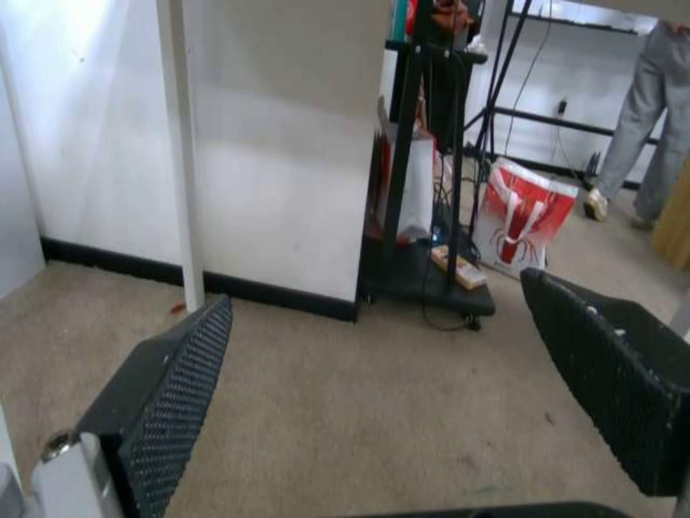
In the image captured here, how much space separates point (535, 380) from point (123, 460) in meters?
1.056

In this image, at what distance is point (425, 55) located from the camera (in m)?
0.867

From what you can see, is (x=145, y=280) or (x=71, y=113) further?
(x=145, y=280)

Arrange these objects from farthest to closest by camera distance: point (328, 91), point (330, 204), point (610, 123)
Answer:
point (610, 123), point (330, 204), point (328, 91)

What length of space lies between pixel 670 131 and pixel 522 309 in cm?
154.3

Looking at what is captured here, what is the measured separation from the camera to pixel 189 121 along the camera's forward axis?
763 millimetres

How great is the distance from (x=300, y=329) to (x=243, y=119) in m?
0.421

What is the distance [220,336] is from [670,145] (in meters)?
2.656

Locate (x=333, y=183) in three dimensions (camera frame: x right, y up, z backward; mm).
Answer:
(-37, 156, -870)

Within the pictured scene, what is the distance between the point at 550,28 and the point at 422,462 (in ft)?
8.841

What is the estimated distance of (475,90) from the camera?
2.656m

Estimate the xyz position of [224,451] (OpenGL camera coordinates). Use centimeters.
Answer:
(-23.3, -25.8, -65.9)

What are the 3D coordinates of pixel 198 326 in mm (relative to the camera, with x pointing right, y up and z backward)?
(-40, -12, -95)

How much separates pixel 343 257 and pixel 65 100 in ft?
2.412

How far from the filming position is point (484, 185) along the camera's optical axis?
6.242ft

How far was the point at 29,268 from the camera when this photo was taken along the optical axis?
0.915m

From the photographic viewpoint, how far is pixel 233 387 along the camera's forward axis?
0.769 meters

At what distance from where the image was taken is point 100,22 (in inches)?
30.13

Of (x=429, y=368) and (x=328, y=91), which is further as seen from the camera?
(x=429, y=368)

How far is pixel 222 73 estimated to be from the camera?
2.585 feet

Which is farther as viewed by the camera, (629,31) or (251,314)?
(629,31)

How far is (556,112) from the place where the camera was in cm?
269.2

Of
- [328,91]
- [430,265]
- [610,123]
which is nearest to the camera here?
[328,91]
